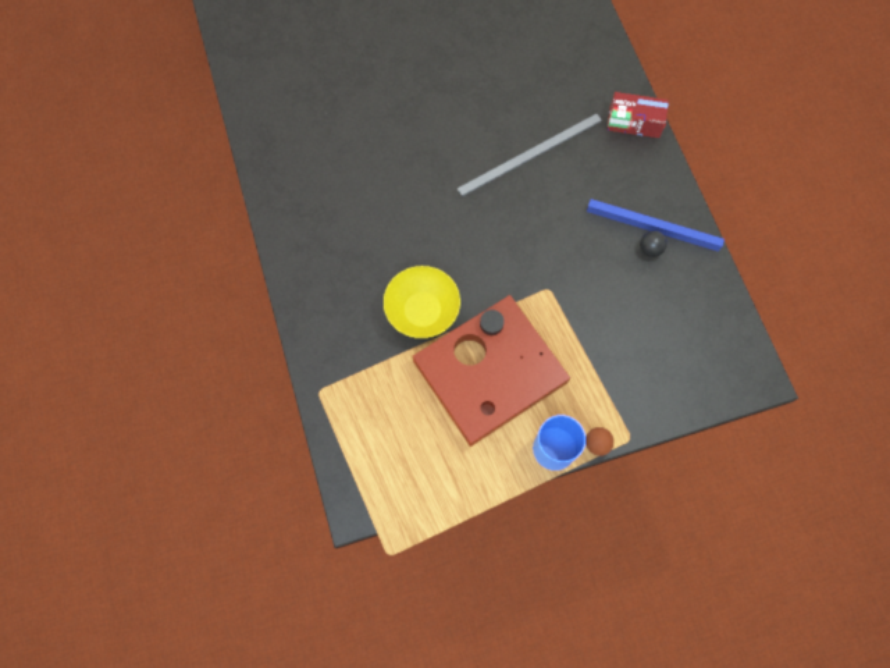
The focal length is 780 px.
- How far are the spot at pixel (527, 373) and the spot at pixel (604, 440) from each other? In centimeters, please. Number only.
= 14.0
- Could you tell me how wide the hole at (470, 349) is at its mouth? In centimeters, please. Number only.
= 4.7
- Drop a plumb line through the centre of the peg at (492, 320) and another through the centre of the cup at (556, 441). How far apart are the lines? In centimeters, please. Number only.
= 19.5
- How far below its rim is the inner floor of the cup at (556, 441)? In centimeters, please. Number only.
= 7.3
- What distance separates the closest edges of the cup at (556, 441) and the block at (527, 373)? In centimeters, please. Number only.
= 3.6
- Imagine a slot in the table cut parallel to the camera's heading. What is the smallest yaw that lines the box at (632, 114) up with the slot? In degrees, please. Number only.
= 79
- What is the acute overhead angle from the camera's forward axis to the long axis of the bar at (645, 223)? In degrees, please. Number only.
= 70
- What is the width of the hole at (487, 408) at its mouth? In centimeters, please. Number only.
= 2.1
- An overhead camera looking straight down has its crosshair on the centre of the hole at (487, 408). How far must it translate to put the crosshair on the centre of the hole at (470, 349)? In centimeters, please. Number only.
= 8.9
